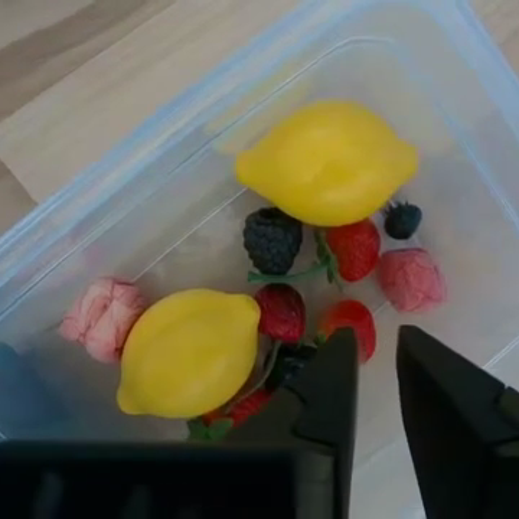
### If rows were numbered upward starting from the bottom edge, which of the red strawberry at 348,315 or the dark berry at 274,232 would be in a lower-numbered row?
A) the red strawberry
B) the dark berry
A)

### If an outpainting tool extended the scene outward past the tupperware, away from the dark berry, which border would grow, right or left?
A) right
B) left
A)

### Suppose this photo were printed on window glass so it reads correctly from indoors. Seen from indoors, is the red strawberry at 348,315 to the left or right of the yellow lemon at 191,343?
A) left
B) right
B)

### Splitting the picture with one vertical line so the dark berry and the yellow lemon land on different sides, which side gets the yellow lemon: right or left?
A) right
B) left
B)

